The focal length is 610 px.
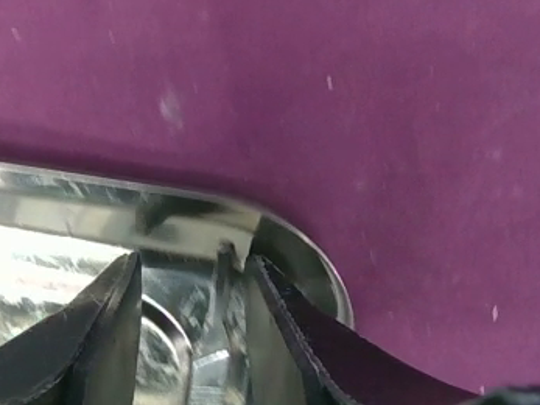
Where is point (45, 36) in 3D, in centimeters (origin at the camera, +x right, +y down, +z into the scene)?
(-4.9, -3.6, 12.9)

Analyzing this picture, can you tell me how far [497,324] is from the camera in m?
0.153

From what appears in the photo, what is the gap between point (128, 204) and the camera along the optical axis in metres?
0.142

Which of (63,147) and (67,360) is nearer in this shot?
(67,360)

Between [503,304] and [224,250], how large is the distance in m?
0.067

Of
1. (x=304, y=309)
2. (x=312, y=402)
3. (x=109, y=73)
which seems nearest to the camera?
(x=312, y=402)

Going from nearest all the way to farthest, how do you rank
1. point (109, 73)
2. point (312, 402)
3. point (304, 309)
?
point (312, 402) → point (304, 309) → point (109, 73)

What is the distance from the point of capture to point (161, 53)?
0.426ft

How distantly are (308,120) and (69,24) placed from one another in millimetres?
56

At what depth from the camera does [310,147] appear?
0.450ft

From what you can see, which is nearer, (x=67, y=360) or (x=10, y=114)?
(x=67, y=360)

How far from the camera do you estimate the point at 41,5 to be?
127 millimetres

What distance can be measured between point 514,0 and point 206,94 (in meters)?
0.064

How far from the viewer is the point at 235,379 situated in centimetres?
15.9

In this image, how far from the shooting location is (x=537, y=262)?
0.479 feet

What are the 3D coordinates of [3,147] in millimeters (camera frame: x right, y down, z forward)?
(-64, -13, 140)

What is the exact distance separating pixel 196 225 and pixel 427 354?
6.6 cm

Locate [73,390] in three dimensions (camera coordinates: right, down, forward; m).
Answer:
(-0.024, 0.023, 0.073)

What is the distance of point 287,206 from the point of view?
0.143m

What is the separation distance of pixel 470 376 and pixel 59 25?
129 millimetres

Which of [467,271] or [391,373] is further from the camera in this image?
[467,271]

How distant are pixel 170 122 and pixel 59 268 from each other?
47 mm

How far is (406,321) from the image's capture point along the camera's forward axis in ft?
0.504
